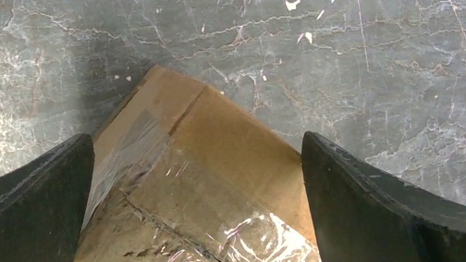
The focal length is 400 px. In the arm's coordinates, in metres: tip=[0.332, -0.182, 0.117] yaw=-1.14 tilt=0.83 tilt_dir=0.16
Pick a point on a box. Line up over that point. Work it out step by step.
Box: at (199, 244)
Going straight down, the gripper lands at: (196, 144)
Gap right in the image: about -0.003 m
Gap up in the image: about -0.033 m
Image right, in the arm's axes = (cos(yaw), sin(yaw)) = (cos(-1.14), sin(-1.14)) = (0.418, -0.909)
Image up, in the arm's axes = (-sin(yaw), cos(yaw)) = (0.909, 0.418)
Move = gap right * image right + gap up * image up = -0.003 * (0.418, -0.909) + (-0.033) * (0.909, 0.418) = (-0.031, -0.011) m
New position = tip + move = (0.332, -0.182) + (-0.031, -0.011) = (0.301, -0.193) m
Distance to move = sqrt((-0.031)^2 + (-0.011)^2) = 0.033 m
Lined up already (within 0.02 m)? 0.033 >= 0.02, so no
